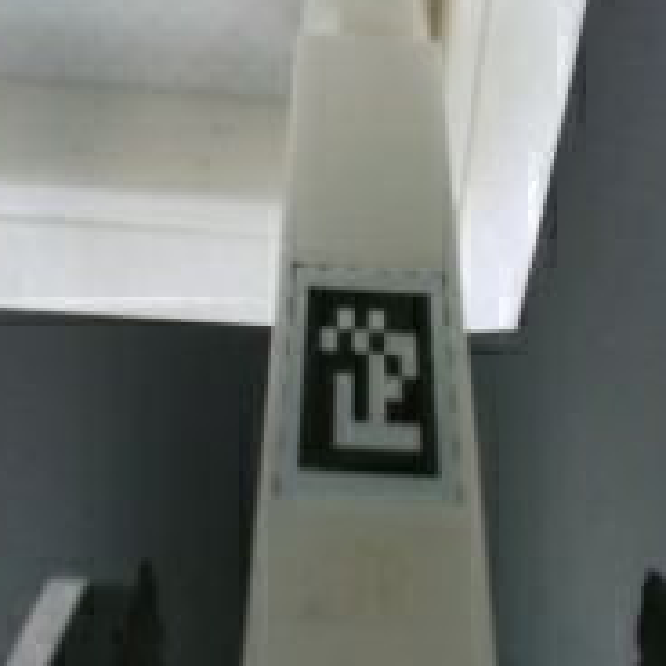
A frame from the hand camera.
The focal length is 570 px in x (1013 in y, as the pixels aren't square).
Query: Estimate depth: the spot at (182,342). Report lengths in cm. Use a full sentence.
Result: The spot at (182,342) lies at roughly 22.5 cm from the camera.
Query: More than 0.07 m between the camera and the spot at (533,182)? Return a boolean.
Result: True
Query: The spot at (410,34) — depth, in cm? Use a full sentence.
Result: Relative to the camera, the spot at (410,34) sits at a depth of 12.7 cm.
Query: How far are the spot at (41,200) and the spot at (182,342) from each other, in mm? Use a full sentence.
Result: Going straight from the spot at (41,200) to the spot at (182,342) covers 73 mm.
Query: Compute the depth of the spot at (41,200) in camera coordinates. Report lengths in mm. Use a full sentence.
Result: The distance from the camera to the spot at (41,200) is 158 mm.
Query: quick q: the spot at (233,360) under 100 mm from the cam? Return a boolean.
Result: False
